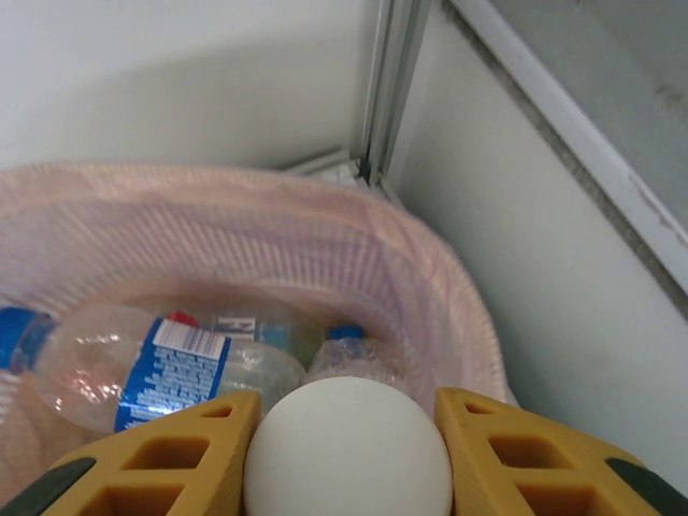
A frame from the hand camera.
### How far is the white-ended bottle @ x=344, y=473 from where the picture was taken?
I'd estimate 7.2 cm.

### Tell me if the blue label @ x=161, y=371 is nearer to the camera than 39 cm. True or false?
true

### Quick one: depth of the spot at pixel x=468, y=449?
6.6 cm from the camera.

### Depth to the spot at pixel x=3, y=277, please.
19.9 cm, roughly.

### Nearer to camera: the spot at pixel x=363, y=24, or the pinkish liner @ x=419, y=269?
Should be the pinkish liner @ x=419, y=269.

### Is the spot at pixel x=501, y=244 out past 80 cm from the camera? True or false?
false

